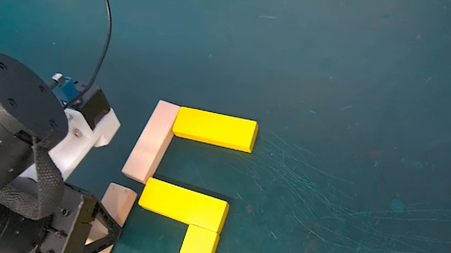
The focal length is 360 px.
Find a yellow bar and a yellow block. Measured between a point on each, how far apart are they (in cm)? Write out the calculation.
Yellow bar: at (190, 207), depth: about 36.9 cm
Yellow block: at (226, 131), depth: about 39.4 cm
Gap across the image: about 8.3 cm
Depth gap = 39.4 - 36.9 = 2.5 cm
Distance = sqrt(gap across the image^2 + depth gap^2) = sqrt(8.3^2 + 2.5^2) = 8.7 cm
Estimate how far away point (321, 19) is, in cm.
44.9
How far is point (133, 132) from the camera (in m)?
0.432
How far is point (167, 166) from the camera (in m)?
0.407
